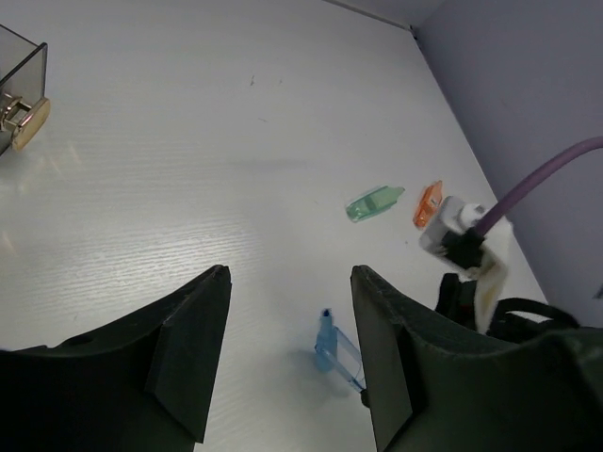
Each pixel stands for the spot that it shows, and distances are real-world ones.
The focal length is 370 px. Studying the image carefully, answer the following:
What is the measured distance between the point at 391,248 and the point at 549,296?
0.436 meters

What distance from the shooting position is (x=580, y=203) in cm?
62.7

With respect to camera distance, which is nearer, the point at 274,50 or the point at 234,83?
the point at 234,83

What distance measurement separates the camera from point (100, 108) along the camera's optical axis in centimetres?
30.2

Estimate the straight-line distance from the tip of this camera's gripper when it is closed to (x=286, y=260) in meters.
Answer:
0.201

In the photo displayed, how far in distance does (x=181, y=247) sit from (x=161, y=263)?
21mm

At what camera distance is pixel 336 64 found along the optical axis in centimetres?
53.7

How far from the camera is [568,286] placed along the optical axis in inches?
25.88

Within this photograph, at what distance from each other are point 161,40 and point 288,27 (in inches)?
8.02

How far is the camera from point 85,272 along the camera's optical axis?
24.9cm

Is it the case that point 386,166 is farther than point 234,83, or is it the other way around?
point 386,166

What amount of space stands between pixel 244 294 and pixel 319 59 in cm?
36.8

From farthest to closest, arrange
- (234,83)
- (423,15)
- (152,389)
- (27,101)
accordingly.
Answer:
(423,15), (234,83), (27,101), (152,389)

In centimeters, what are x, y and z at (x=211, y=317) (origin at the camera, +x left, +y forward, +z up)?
(3.1, 12.2, -2.9)

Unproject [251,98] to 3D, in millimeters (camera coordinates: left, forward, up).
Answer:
(59, 408, 147)

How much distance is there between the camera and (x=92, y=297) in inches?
9.69

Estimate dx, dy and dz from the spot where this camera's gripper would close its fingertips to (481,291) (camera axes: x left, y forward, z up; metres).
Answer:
(-0.110, 0.065, -0.019)

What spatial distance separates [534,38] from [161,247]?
0.725 m

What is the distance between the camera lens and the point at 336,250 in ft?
1.282

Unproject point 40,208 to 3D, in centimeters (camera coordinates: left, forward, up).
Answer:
(18.0, 24.9, 1.6)

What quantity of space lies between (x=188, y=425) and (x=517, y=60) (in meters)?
0.801

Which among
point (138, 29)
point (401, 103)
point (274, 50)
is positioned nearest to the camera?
point (138, 29)

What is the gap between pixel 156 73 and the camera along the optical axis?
0.348 m

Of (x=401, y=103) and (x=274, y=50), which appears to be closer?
(x=274, y=50)

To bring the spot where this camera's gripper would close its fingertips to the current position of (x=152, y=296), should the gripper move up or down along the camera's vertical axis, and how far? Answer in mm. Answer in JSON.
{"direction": "down", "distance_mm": 31}

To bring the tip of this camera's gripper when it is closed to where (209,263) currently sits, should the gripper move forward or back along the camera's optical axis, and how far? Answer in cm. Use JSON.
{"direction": "forward", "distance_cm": 15.4}

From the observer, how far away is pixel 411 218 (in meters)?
0.490
